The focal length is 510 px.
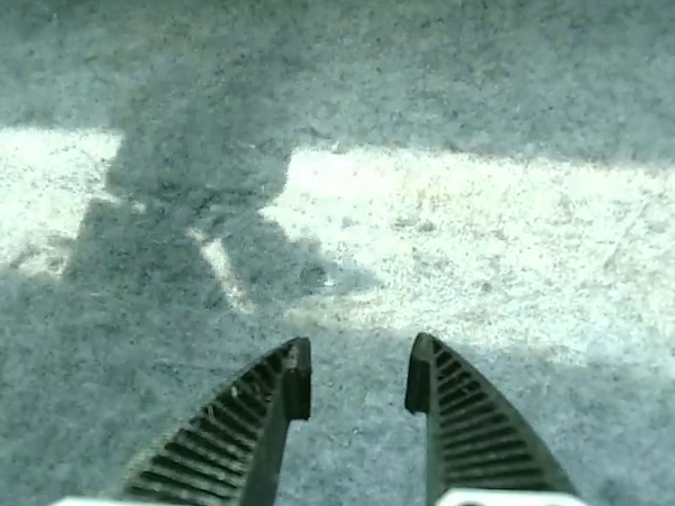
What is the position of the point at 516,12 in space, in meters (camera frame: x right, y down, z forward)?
(0.080, -0.107, 0.226)

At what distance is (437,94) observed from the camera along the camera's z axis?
8.35 inches

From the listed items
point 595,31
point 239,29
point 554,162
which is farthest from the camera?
point 239,29

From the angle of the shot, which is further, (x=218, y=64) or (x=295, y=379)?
(x=218, y=64)

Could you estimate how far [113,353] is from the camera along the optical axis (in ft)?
0.597

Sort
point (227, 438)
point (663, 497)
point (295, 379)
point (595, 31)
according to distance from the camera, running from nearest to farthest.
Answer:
point (227, 438) → point (295, 379) → point (663, 497) → point (595, 31)

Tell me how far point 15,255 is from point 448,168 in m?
0.175

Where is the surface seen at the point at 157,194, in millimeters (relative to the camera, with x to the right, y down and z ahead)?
(-74, -24, 210)

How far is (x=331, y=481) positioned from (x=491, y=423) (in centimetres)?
8.0

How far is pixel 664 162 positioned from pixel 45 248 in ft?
0.786

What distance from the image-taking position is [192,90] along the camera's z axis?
23.2cm

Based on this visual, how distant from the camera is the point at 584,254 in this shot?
0.173 m

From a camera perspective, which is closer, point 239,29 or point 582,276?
point 582,276

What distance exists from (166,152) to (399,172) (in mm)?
100

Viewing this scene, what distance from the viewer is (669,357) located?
155 mm

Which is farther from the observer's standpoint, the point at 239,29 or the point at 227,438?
the point at 239,29

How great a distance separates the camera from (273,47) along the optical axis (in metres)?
0.238

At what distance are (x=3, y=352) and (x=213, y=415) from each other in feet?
0.447

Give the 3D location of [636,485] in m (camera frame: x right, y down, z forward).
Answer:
(0.085, 0.066, 0.142)

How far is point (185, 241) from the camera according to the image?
198 mm

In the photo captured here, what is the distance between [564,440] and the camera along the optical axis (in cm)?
15.0

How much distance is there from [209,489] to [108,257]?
144 mm

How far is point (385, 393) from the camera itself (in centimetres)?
16.3
